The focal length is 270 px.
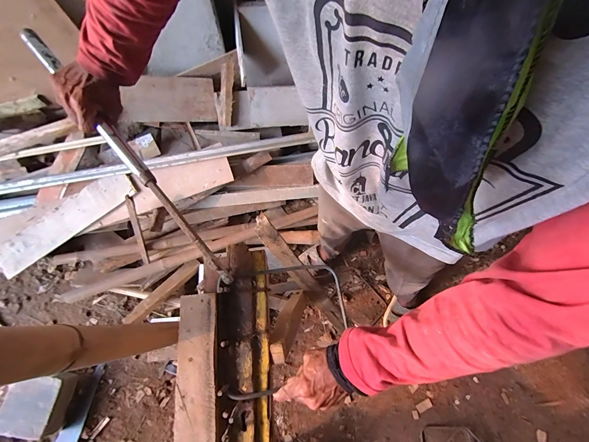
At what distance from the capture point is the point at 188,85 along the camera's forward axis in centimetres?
125.8

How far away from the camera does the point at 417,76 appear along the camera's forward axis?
0.322 ft

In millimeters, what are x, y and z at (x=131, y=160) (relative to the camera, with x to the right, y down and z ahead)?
(-277, -103, 462)

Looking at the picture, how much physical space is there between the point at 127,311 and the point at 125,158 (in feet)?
3.592

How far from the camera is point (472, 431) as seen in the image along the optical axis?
110.3cm

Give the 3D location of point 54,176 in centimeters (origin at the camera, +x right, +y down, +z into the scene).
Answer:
(-104.9, -19.3, 118.6)

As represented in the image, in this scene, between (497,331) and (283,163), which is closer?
(497,331)

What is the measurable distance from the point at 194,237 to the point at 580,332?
468mm

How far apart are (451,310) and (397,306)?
103.0cm

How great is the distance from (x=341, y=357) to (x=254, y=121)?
1.190 metres

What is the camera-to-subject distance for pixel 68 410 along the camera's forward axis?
3.670ft

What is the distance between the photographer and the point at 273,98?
1259 mm

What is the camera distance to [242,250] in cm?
50.2

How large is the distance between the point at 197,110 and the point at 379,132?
124.5cm

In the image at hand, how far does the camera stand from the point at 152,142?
1.324 meters

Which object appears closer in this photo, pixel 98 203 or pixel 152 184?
pixel 152 184

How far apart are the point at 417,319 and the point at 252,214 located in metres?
1.126

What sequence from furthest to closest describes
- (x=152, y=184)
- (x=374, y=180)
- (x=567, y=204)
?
(x=152, y=184) > (x=374, y=180) > (x=567, y=204)

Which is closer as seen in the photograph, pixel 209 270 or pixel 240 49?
pixel 209 270

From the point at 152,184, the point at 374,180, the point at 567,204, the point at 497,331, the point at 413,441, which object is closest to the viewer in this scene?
the point at 567,204

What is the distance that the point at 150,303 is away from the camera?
45.09 inches

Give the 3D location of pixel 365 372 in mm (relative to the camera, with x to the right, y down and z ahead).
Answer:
(95, 203, 362)

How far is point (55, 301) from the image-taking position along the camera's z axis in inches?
51.22
